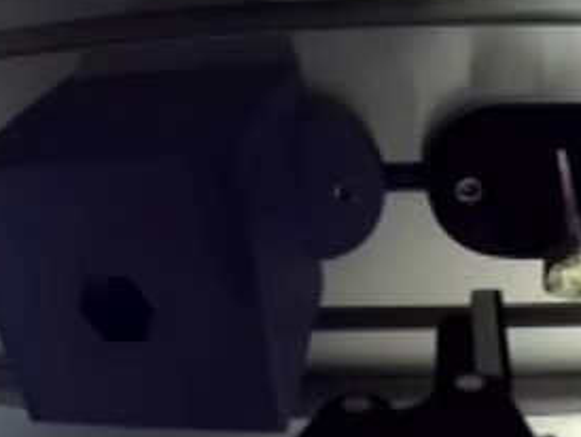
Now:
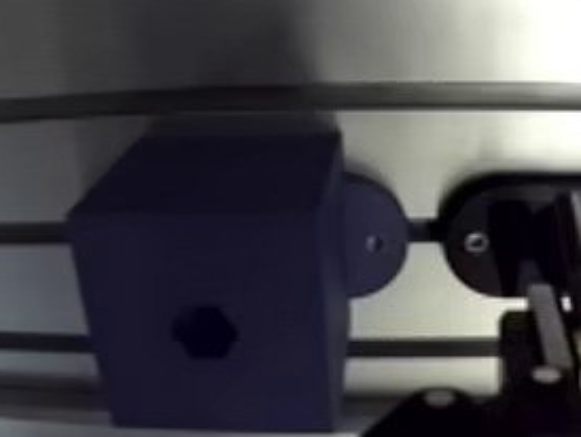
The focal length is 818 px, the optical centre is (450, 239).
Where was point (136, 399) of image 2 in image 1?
[54, 390]
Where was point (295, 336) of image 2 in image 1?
[228, 313]
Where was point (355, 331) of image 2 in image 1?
[327, 298]
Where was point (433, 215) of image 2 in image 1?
[417, 157]
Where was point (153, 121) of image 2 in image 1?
[82, 57]
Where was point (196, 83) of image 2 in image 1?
[126, 9]
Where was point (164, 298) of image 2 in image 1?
[69, 268]
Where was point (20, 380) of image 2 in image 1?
out of view
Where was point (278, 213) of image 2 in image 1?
[193, 158]
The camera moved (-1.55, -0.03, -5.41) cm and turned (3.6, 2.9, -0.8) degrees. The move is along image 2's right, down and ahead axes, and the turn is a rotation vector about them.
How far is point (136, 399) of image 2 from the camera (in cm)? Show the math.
Match in image 1: (54, 390)
Lens distortion: too large to triangulate
Depth by eye ≈ 23.8 cm
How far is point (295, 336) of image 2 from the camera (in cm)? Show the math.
Match in image 1: (228, 313)
Lens distortion: too large to triangulate
Depth by eye ≈ 23.0 cm
